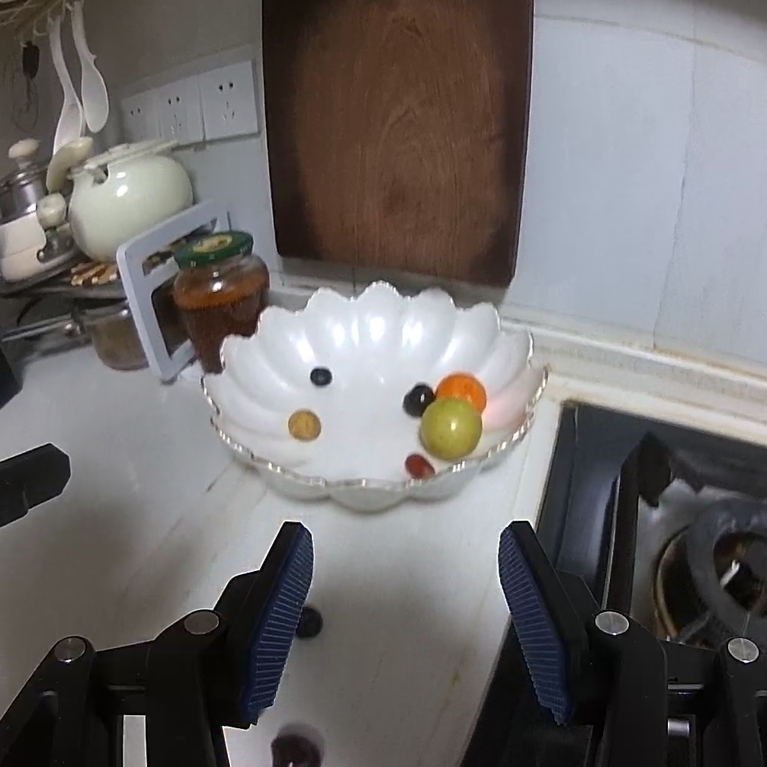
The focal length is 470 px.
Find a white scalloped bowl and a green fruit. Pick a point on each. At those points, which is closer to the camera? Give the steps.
White scalloped bowl: pixel (380, 340), depth: about 48.8 cm
Green fruit: pixel (451, 426), depth: about 34.9 cm
Comparison: 34.9 < 48.8
Closer to the camera: green fruit
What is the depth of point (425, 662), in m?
0.250
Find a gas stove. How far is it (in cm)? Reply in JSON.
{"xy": [743, 512], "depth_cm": 26.1}
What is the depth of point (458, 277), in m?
0.438
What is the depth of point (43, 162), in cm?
42.2
